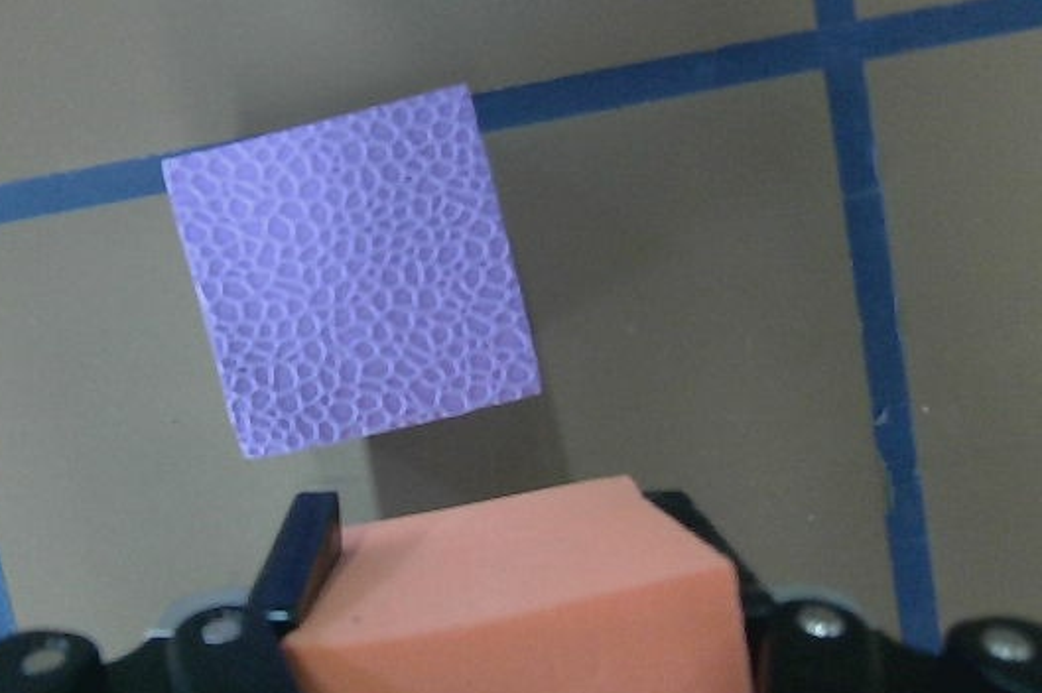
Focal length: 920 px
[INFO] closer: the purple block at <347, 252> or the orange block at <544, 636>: the orange block
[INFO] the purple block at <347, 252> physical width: 5.7 centimetres
